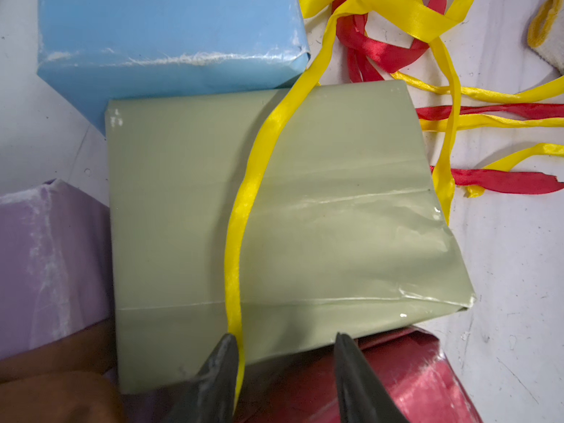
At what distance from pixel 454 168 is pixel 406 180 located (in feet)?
0.380

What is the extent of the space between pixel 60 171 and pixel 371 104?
8.59 inches

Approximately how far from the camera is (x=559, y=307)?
19.6 centimetres

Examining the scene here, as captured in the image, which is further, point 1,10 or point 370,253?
point 1,10

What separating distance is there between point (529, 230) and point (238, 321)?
0.838 ft

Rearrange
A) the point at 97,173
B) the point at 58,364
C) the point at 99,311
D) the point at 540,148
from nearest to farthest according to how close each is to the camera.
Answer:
1. the point at 58,364
2. the point at 99,311
3. the point at 97,173
4. the point at 540,148

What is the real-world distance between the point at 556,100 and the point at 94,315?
39.8 cm

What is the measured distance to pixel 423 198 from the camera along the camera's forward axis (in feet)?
0.427

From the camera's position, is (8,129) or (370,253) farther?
(8,129)

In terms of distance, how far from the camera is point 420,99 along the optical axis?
21.7cm

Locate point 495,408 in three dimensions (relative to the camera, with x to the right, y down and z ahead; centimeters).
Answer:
(16.1, 13.9, 18.0)

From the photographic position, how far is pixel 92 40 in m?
0.117

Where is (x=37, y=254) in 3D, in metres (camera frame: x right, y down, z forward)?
(-0.096, 0.016, 0.101)

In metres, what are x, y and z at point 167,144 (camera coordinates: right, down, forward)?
(-0.059, -0.033, 0.129)

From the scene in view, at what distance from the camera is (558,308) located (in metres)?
0.196

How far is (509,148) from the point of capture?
217mm

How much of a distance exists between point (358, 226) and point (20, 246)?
145 millimetres

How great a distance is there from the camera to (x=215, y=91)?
0.137 metres

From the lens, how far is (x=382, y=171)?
132 millimetres

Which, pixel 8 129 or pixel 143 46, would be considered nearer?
pixel 143 46

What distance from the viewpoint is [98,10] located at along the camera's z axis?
0.120 metres

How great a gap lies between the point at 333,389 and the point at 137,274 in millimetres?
102

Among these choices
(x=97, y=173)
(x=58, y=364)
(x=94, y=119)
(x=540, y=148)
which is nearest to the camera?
(x=58, y=364)
